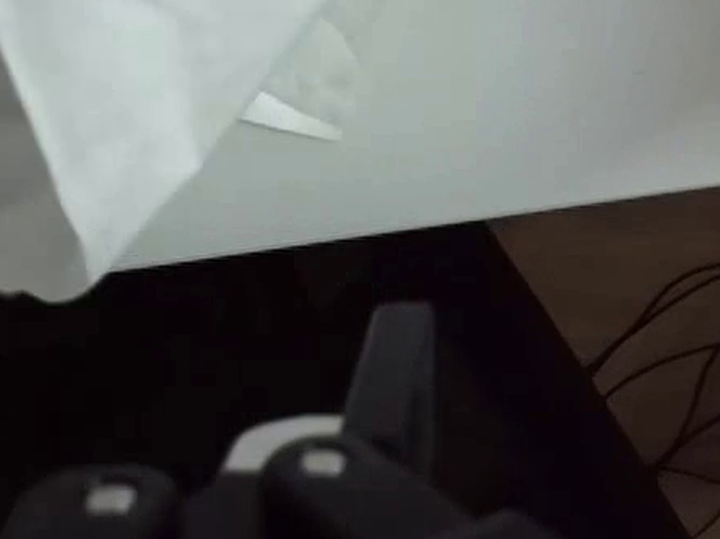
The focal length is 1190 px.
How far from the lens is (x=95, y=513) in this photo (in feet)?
0.36

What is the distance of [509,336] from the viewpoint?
51.3cm

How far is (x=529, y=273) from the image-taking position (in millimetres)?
1604

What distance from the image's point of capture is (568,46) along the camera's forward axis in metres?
0.40

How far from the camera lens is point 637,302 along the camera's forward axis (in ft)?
5.60

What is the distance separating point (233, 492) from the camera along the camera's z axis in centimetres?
12.2

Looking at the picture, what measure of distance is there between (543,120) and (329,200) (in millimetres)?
80

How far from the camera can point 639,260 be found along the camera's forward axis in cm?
164.7

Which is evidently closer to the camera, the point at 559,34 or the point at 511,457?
the point at 559,34

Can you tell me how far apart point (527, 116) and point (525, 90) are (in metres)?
0.01

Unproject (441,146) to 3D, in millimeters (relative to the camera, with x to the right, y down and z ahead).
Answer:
(29, -43, 414)

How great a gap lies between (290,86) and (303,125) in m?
0.02

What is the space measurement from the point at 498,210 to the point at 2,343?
248 millimetres

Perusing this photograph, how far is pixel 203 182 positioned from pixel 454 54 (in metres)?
0.09

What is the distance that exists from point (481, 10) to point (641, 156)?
0.321 ft

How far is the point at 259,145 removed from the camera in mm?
396

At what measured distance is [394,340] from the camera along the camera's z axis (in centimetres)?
14.5

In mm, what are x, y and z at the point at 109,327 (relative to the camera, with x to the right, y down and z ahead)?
(-110, 25, 561)

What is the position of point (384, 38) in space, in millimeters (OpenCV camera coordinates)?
(8, -73, 378)
